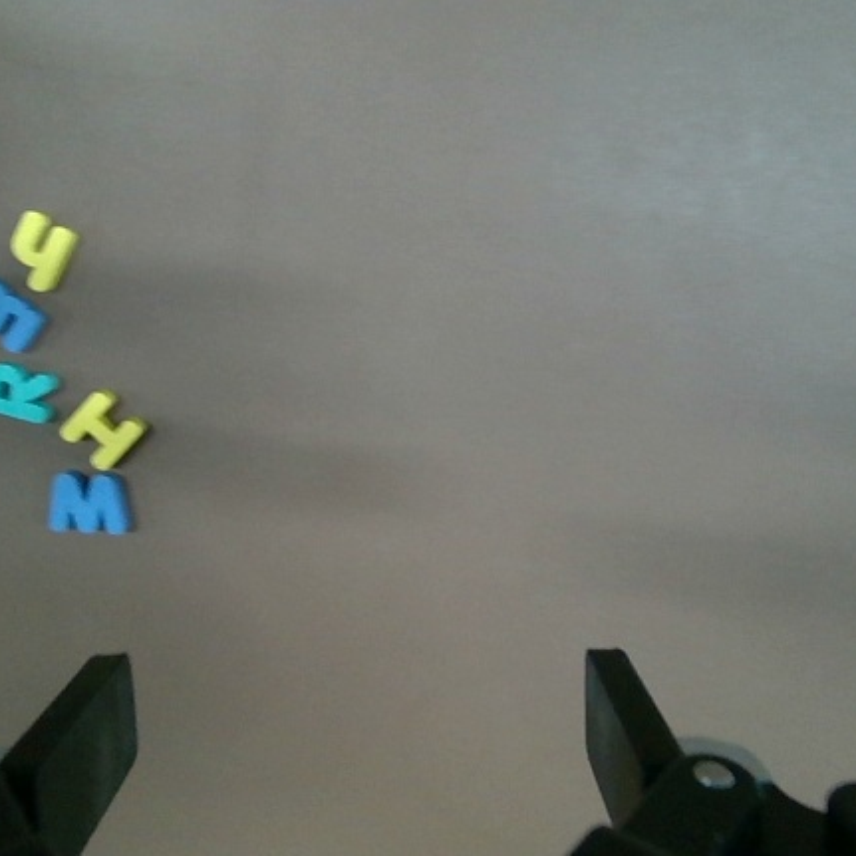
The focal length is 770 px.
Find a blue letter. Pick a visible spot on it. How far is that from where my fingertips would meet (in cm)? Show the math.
Where the fingertips would meet: pixel (360, 662), depth ~ 16.4 cm
Blue letter: pixel (92, 503), depth ~ 38.2 cm
Ahead = object depth - fingertip depth = 38.2 - 16.4 = 21.8 cm
Right of the fingertips ~ -14.8 cm
Down from the fingertips ~ 0.0 cm
Distance = sqrt(ahead**2 + right**2 + down**2) = sqrt(21.8**2 + (-14.8)**2 + 0.0**2) = 26.3 cm
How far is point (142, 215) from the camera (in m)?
0.359
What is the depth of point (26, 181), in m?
0.358
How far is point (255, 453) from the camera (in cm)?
38.1
